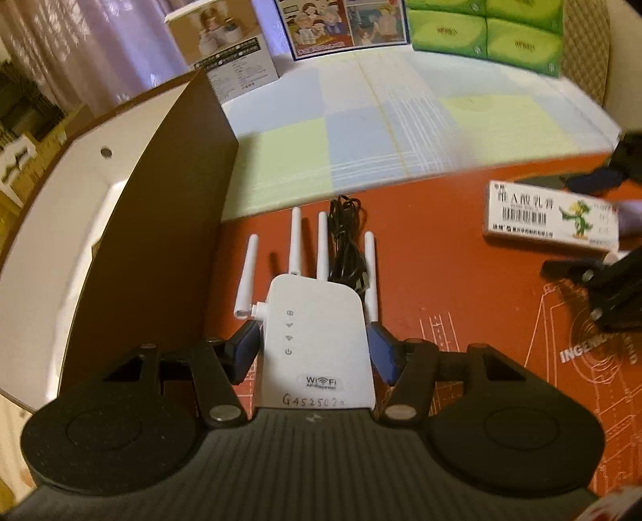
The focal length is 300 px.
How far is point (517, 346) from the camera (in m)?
0.160
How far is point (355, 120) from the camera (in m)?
0.329
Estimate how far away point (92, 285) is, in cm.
12.4
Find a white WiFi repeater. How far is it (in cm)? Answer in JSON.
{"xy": [315, 360], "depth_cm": 13.2}
